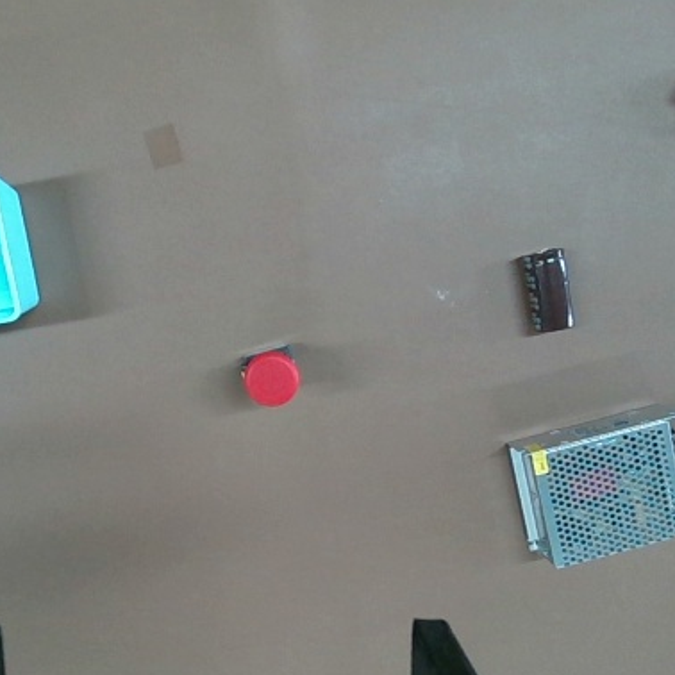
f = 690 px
Looking from the camera, where would a wedge on the power supply stop it from drifting sideways into the red button at x=270, y=379, right or left? Left.
Quick one: tapping the power supply to move it farther from the red button at x=270, y=379. left or right side, as seen in the image? Left.
